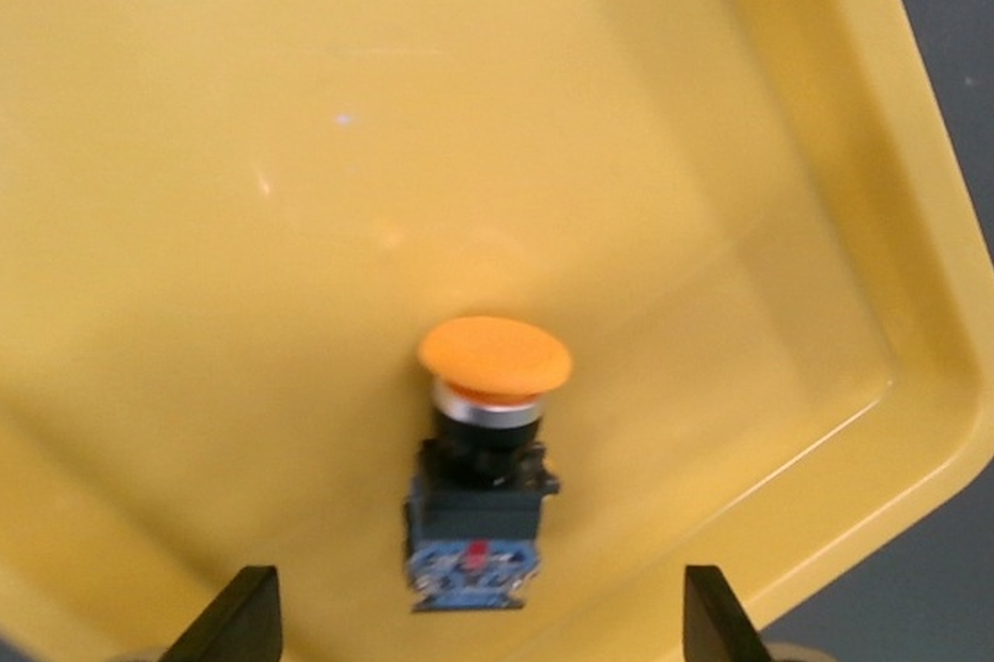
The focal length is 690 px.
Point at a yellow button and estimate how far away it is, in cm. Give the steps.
Position in the image: (498, 361)
Edge pixels: (419, 345), (568, 374)
Span in pixels = √((568 − 419)² + (374 − 345)²) = 152 px
Real span ≈ 3.9 cm
Depth = focal length × real span ÷ span in pixels = 690 × 3.9 ÷ 152 = 17.7 cm
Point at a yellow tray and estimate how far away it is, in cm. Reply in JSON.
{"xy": [252, 148], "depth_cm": 16.7}
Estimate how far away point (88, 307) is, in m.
0.172
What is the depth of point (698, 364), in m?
0.214
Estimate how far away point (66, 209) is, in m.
0.163
